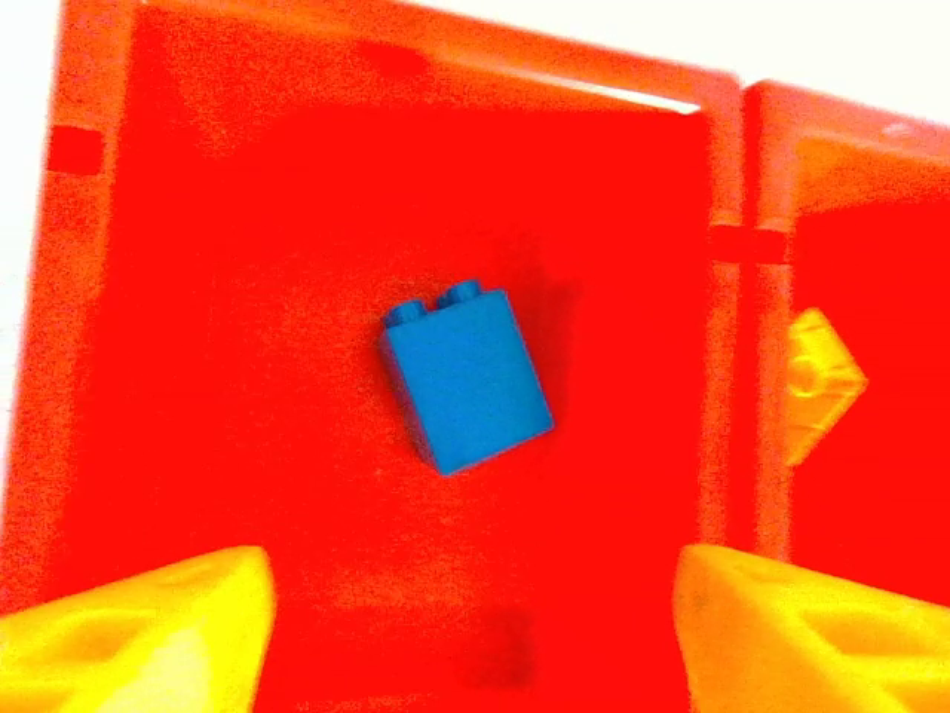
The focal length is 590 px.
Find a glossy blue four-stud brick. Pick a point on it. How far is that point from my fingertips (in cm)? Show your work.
Where the fingertips would meet: at (471, 579), depth ≈ 9.3 cm
Glossy blue four-stud brick: at (456, 357), depth ≈ 14.4 cm
Forward = object depth − fingertip depth = 14.4 − 9.3 = 5.1 cm
Right of the fingertips ≈ -0.3 cm
Down from the fingertips ≈ -3.6 cm
Distance = √(forward² + right² + down²) = √(5.1² + (-0.3)² + (-3.6)²) = 6.2 cm
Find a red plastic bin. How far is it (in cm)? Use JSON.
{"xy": [275, 171], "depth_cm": 15.0}
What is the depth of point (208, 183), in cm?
14.7
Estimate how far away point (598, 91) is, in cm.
10.8
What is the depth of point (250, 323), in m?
0.161
